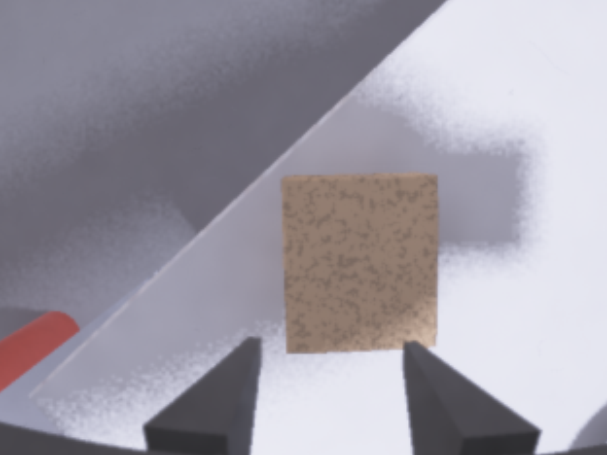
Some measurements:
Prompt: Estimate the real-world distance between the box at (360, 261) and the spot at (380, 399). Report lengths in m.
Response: 0.088

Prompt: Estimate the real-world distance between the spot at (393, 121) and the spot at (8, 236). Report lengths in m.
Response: 0.871

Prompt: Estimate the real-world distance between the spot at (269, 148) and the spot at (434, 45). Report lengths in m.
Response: 0.652

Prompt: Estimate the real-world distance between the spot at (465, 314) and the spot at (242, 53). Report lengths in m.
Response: 0.709

